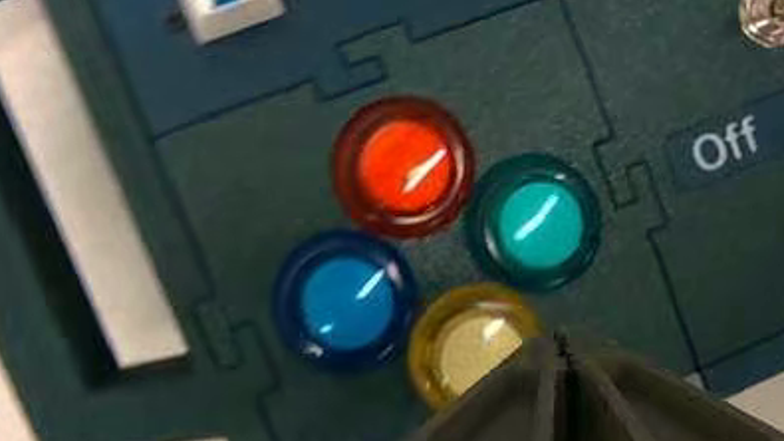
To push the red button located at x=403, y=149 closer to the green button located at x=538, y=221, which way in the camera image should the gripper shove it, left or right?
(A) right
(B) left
A
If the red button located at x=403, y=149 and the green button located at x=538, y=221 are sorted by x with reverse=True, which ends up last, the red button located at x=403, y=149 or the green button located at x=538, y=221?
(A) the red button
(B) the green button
A
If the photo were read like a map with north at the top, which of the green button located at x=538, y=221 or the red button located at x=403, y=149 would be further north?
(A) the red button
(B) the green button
A
